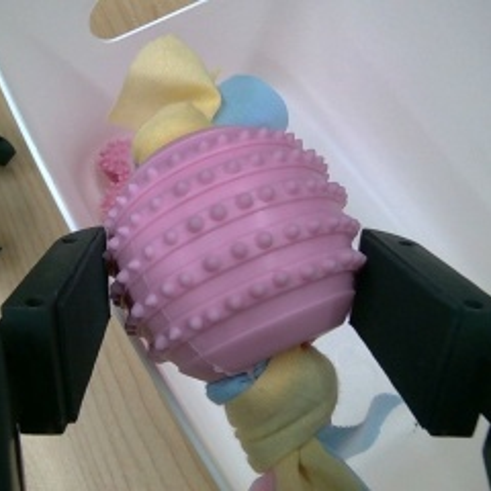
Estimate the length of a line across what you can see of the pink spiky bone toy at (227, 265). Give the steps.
Actual size ≈ 4.9 cm
Opposite edges: (116, 276), (358, 253)
Size in pixels = √((358 - 116)² + (276 - 253)²) = 243 px
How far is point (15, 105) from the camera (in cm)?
13.6
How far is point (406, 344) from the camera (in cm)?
8.1
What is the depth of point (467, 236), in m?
0.233
